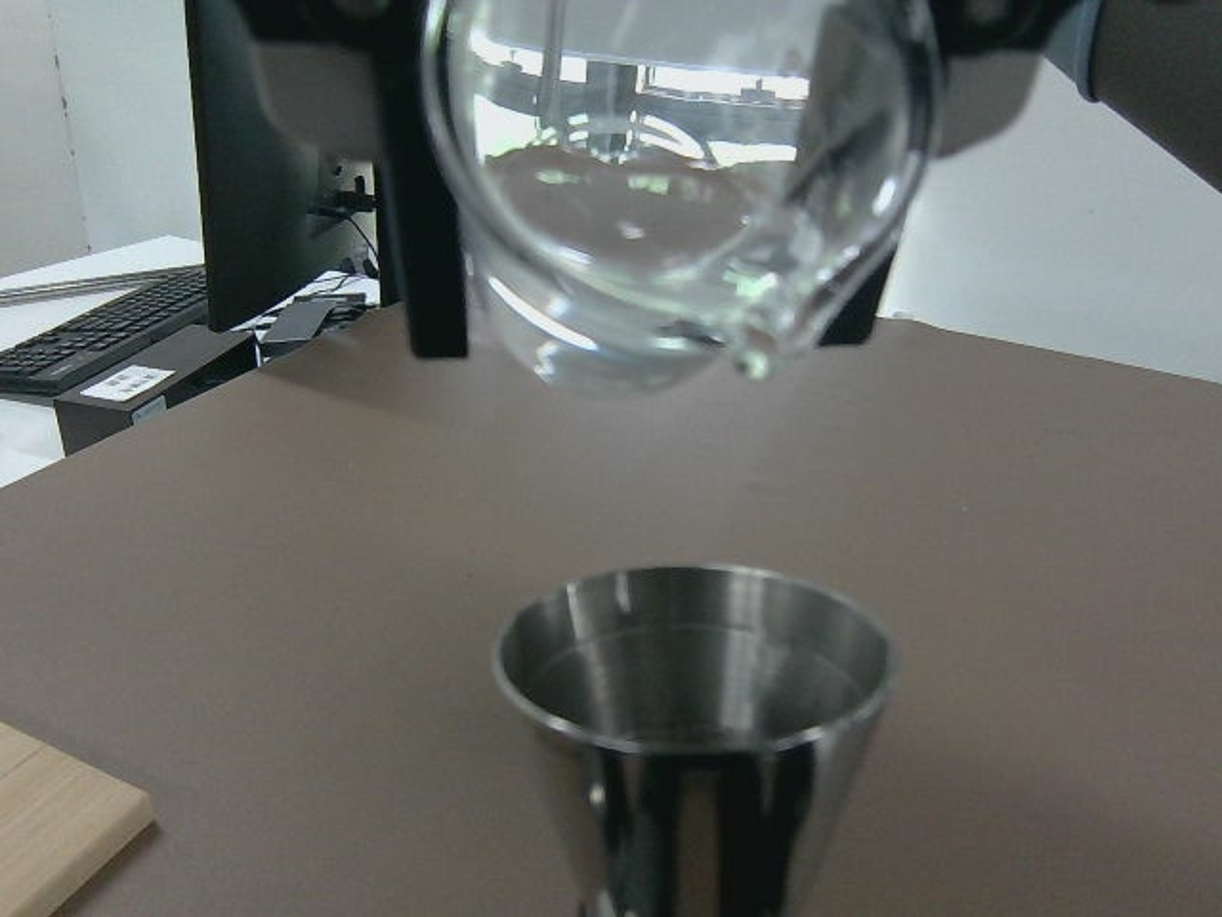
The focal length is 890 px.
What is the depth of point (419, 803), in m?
0.428
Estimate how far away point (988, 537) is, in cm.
70.4
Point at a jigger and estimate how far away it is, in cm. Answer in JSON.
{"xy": [701, 702], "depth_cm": 15.7}
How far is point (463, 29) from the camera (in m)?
0.089
